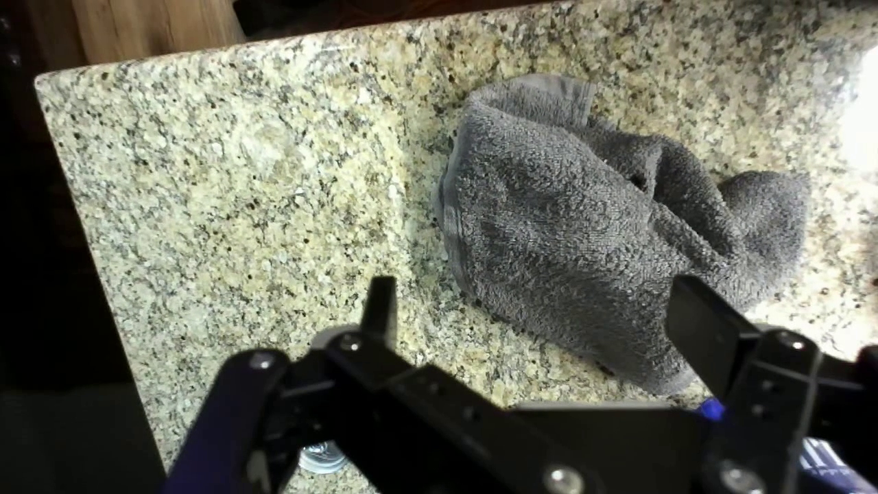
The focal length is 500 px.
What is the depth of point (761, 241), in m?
0.348
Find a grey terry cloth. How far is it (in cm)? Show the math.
Position in the image: (586, 211)
Opposite edges: (447, 164), (761, 298)
Apparent size = √((761 − 447)² + (298 − 164)²) = 341 px
Physical size ≈ 23.2 cm
Distance from the camera = focal length × physical size ÷ apparent size = 500 × 23.2 ÷ 341 = 34.0 cm
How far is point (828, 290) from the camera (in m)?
0.420
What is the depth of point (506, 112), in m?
0.358
